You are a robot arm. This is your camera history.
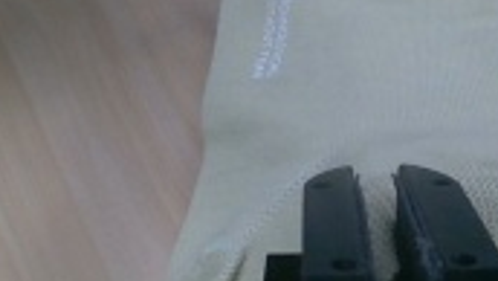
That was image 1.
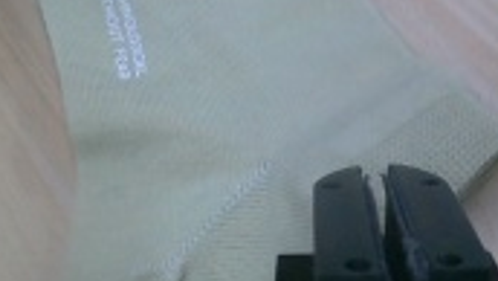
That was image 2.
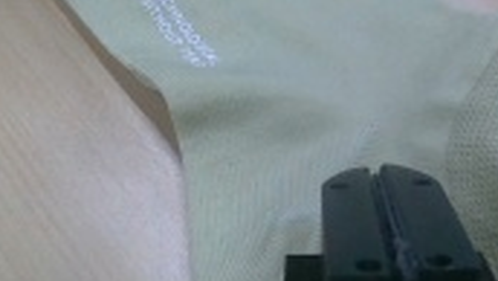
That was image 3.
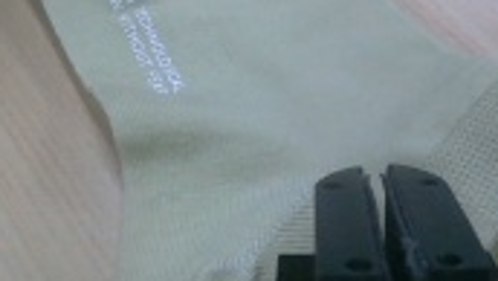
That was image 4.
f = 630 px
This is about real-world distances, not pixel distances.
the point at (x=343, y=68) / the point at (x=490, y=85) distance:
3.5 centimeters
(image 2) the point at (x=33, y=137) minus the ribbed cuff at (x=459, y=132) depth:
3.2 centimeters
